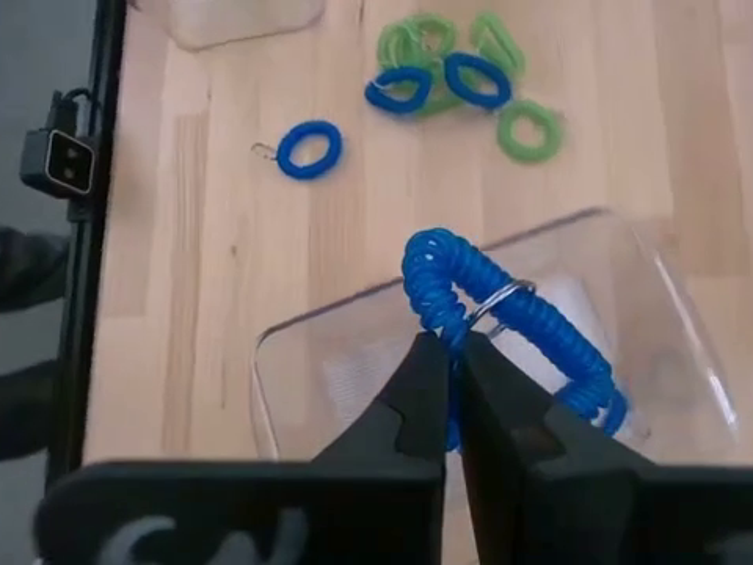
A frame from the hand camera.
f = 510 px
Give me the depth of the blue keychain at (460, 61). Report lengths in inches. Just the number.
15.8
check: width of the blue keychain at (460, 61) < 1 in?
nope
